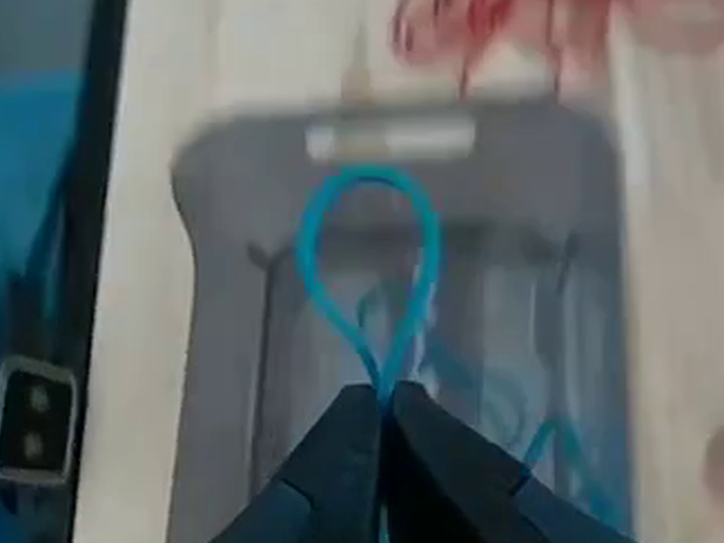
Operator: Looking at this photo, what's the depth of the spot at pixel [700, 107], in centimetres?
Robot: 29.1 centimetres
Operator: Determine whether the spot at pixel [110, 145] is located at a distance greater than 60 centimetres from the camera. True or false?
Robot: False
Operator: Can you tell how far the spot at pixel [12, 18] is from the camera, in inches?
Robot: 15.6 inches
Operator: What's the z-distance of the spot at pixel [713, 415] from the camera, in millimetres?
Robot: 255 millimetres
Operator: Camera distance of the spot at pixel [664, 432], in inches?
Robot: 10.1 inches
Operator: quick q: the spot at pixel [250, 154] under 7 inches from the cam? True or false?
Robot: False
